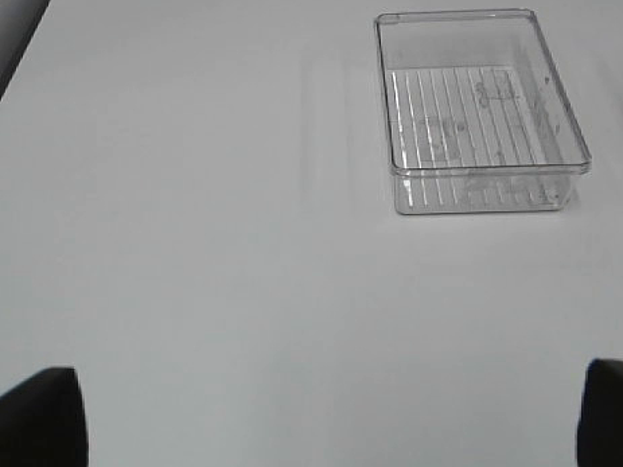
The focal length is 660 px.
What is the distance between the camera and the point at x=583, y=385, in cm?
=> About 38.3 cm.
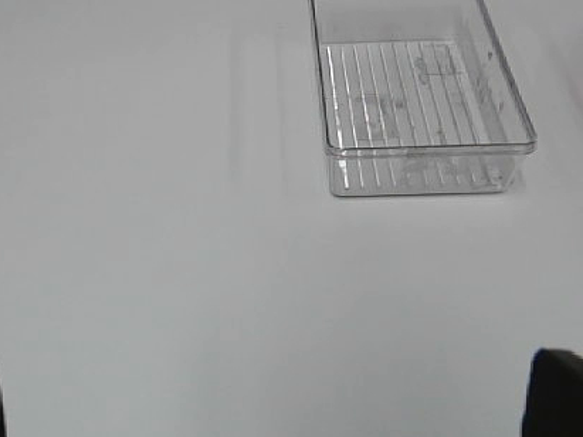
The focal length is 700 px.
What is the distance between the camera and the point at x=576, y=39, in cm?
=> About 59.9 cm.
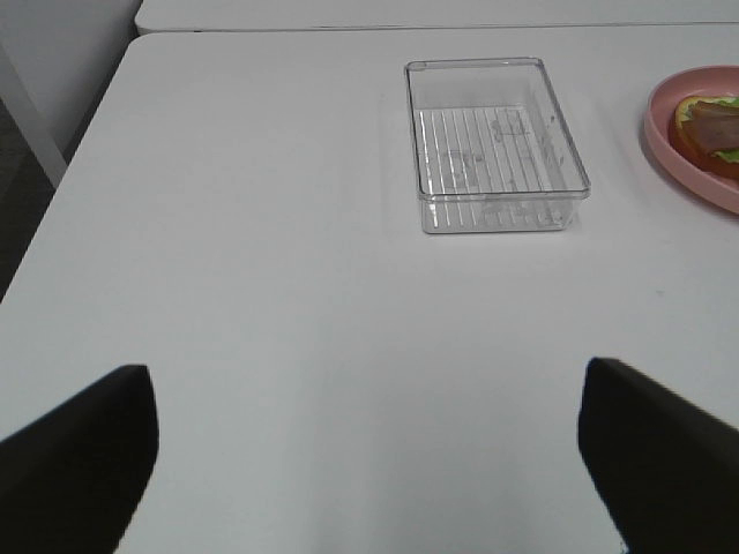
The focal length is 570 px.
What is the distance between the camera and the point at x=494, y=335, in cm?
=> About 41.2 cm.
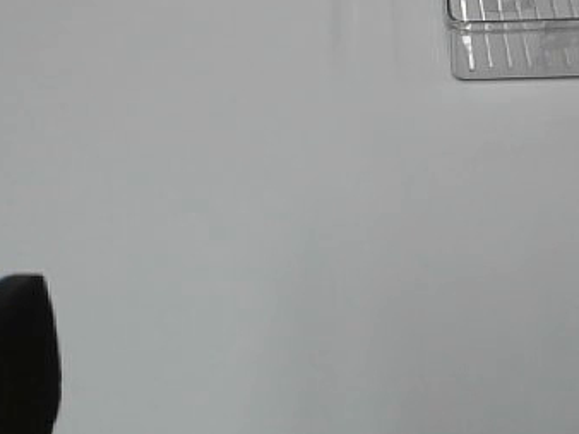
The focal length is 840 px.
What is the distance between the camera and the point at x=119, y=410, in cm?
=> About 37.8 cm.
